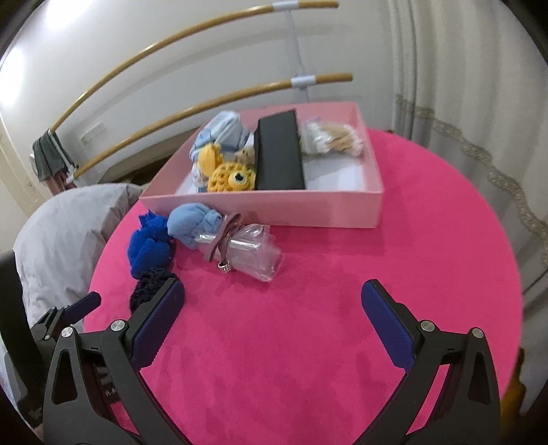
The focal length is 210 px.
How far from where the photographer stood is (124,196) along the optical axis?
0.539 meters

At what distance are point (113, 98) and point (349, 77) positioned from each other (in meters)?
1.583

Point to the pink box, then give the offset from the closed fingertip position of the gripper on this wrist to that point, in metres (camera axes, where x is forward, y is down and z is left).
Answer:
(267, 209), offset (0.070, -0.048, 0.004)

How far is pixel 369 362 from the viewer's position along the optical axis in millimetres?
115

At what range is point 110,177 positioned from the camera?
126.3cm

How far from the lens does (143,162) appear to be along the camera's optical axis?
120.4cm

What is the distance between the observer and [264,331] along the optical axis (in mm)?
151

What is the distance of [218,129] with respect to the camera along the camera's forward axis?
278mm

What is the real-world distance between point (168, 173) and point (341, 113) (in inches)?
11.75

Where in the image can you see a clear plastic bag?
[247, 253]

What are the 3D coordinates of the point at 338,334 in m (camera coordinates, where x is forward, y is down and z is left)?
(0.136, 0.085, -0.050)

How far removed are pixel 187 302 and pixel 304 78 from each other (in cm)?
110.2

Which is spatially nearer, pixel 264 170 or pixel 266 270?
pixel 266 270

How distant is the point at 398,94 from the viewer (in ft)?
3.500

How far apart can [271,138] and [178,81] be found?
131.7cm

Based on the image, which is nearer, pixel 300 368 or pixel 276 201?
pixel 300 368

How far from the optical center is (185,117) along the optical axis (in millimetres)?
1001

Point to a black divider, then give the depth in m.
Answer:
(279, 154), 0.217 m

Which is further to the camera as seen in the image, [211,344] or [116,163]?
[116,163]

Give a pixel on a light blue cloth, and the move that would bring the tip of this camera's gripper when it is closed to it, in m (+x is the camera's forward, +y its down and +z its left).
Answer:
[223, 132], offset (0.148, -0.164, 0.069)

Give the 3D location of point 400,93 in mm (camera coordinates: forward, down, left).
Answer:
(1030, -866, -873)
